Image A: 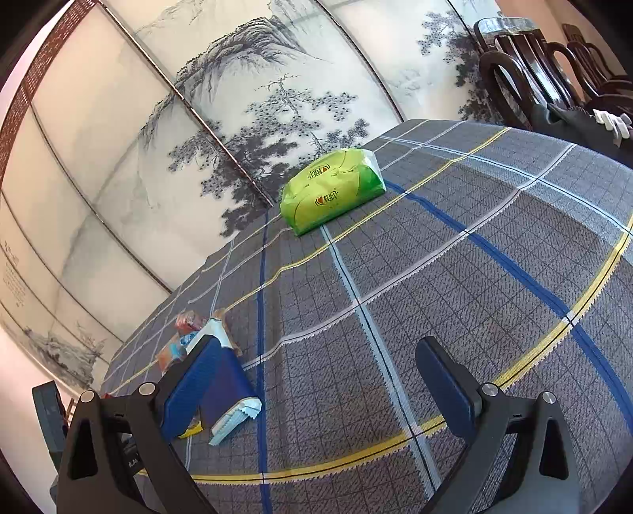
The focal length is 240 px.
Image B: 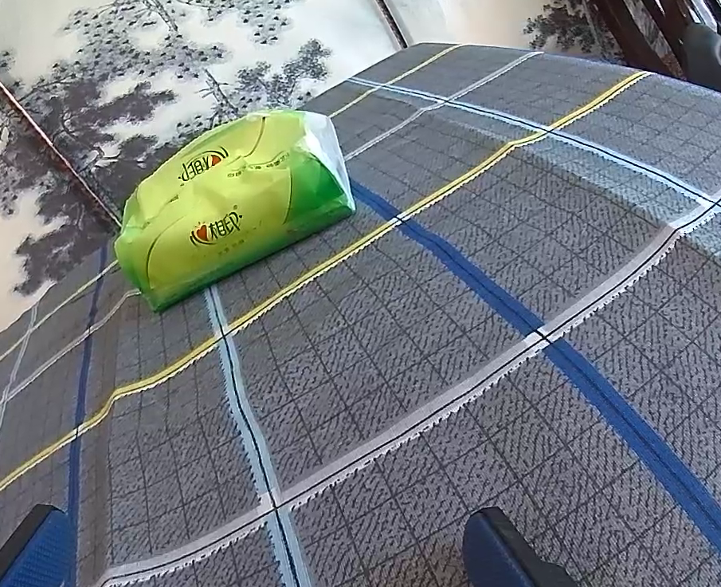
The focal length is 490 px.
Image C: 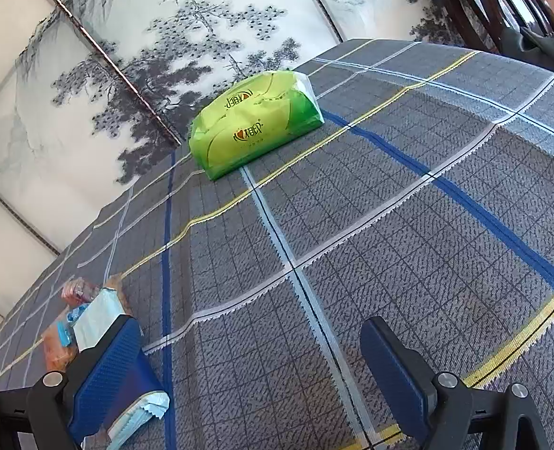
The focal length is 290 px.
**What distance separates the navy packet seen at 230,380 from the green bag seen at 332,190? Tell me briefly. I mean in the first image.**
~0.235 m

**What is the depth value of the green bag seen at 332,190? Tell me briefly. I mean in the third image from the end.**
0.285 m or so.

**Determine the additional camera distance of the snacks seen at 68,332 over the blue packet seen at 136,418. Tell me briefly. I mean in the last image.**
Around 0.093 m, I think.

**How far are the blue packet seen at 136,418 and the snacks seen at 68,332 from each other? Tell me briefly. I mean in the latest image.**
Looks like 0.158 m.

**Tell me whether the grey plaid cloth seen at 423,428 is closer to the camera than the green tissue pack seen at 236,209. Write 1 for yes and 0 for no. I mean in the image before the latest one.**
1

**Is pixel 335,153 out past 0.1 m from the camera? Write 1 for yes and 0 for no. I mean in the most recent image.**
1

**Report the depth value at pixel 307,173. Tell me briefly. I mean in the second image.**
Pixel 307,173 sits about 0.246 m away.

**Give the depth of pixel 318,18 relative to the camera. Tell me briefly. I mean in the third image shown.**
Maybe 0.596 m.

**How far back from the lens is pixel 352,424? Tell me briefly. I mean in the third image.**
0.095 m or so.

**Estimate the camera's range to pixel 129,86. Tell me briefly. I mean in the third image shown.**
0.526 m.

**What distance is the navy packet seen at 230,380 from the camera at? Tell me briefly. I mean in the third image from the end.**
Depth: 0.178 m.

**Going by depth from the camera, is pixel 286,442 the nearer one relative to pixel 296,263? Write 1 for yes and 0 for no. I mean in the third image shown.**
1

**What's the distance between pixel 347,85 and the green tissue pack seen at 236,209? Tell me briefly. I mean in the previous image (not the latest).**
Around 0.290 m, point to point.

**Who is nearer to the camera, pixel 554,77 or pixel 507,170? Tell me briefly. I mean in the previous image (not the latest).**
I'd say pixel 507,170.

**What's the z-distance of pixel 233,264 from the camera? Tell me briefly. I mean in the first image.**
0.426 m, roughly.

